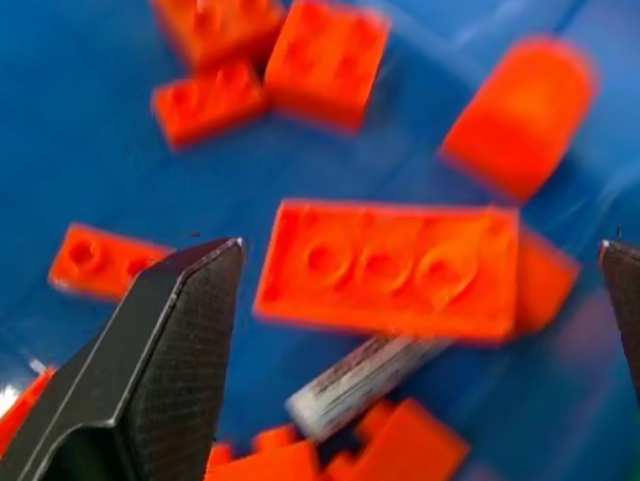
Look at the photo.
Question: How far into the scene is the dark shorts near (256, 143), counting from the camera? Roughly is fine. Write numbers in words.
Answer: No dark shorts in this image.

Question: Give the pixel coordinates of a long orange brick.
Answer: (386, 268)

Question: the depth at point (209, 0)? Roughly is fine. Write numbers in words.
Answer: Seven inches.

